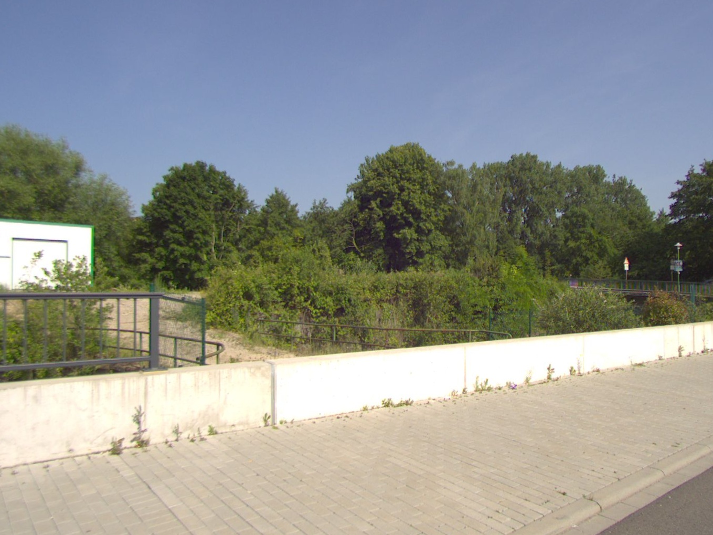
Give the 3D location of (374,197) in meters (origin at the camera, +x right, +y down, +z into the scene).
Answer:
(2.21, -7.82, 61.17)

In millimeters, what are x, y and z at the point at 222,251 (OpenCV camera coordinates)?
(-13569, -1525, 54524)

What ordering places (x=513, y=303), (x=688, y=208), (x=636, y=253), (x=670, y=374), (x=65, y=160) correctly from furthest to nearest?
(x=636, y=253) → (x=688, y=208) → (x=65, y=160) → (x=513, y=303) → (x=670, y=374)

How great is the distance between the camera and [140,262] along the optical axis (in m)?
53.8

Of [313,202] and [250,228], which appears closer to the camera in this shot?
[250,228]

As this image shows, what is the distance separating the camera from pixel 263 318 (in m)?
16.8

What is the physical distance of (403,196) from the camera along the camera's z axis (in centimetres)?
5861

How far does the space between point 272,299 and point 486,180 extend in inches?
1977

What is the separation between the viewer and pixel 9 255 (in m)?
35.3

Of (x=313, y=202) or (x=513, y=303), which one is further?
(x=313, y=202)

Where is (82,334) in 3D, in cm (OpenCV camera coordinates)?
(-737, 174, 1464)

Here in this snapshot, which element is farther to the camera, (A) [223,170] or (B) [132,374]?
(A) [223,170]

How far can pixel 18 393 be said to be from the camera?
12.5m

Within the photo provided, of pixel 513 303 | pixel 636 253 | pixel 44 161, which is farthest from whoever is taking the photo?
pixel 636 253

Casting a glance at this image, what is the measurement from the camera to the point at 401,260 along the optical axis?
63.1m

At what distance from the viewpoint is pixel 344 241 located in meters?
64.4

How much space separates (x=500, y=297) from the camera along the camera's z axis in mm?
30682

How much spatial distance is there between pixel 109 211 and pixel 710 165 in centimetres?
6032

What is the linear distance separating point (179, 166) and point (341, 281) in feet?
142

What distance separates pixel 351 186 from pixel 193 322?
5029cm

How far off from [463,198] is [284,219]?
811 inches

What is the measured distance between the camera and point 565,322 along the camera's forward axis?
34.8ft

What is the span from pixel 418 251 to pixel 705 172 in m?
31.9
